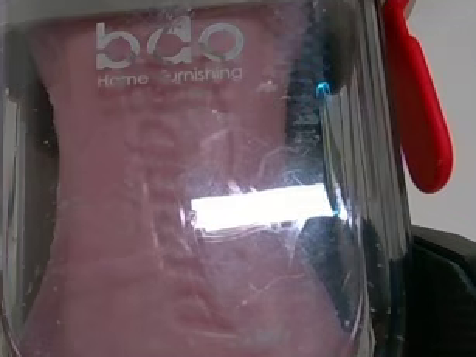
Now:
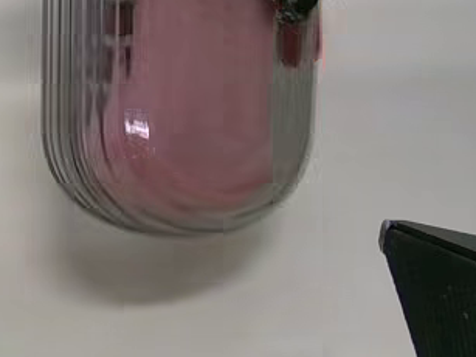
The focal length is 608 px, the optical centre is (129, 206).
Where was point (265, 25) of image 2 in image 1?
moved
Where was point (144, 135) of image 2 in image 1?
moved
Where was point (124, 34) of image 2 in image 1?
moved
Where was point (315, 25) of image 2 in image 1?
moved
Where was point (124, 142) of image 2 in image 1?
moved
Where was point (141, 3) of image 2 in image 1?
moved
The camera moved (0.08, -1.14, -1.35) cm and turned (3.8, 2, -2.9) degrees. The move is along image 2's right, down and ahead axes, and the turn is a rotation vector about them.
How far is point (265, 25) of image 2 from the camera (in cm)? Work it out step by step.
In image 1: it moved, so can't triangulate
Estimated depth ≈ 13.1 cm
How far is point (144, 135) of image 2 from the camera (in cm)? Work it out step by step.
In image 1: it moved, so can't triangulate
Estimated depth ≈ 12.3 cm
